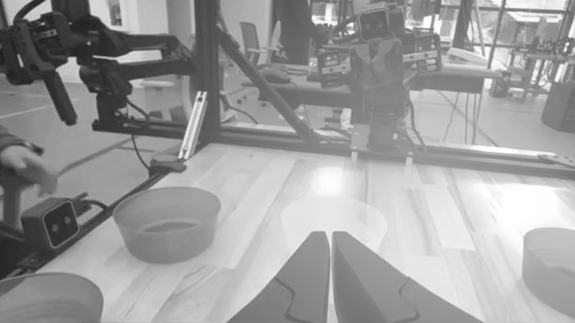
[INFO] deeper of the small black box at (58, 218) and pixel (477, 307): the small black box at (58, 218)
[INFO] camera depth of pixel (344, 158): 75.5 centimeters
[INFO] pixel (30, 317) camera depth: 29.8 centimeters
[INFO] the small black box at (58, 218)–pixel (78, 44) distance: 49.4 centimeters
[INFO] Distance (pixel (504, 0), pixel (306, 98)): 487.9 centimeters
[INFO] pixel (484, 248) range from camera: 45.1 centimeters
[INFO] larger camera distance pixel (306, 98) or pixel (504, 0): pixel (504, 0)
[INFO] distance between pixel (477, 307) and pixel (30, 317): 39.7 centimeters
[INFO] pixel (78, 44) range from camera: 76.2 centimeters
